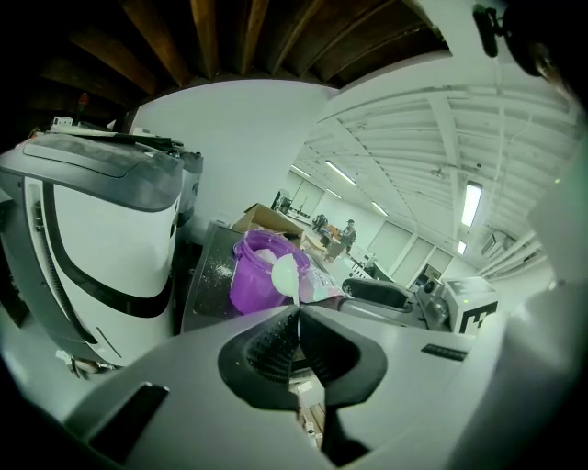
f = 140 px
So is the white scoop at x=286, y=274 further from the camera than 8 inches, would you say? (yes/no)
No
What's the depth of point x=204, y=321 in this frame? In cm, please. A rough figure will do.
22 centimetres
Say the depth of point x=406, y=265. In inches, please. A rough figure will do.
175 inches
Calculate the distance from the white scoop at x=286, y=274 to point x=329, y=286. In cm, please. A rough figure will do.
41 centimetres
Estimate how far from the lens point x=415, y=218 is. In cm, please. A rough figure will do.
357 centimetres
